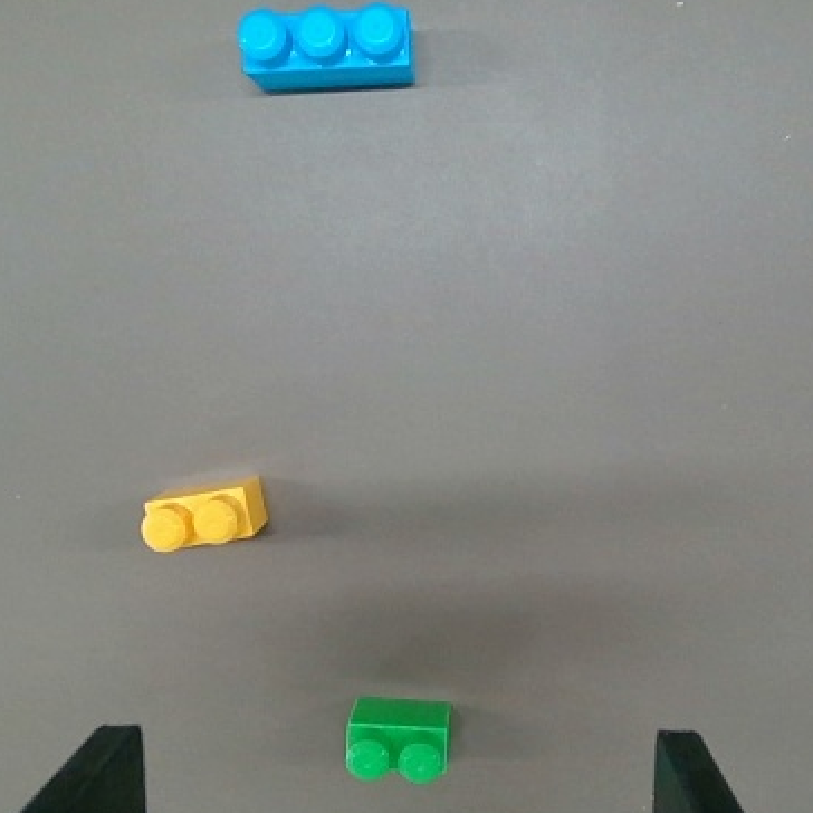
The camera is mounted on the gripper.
1. Does the green brick at (403, 735) lie on the left-hand or right-hand side of the gripper?
Hmm, left.
2. right of the claw: the blue brick at (320, 45)? True or false?
false
3. In this image, how far are the gripper's fingertips from the yellow block in centimetres? Roughly is fine.
37 cm from the fingertips.
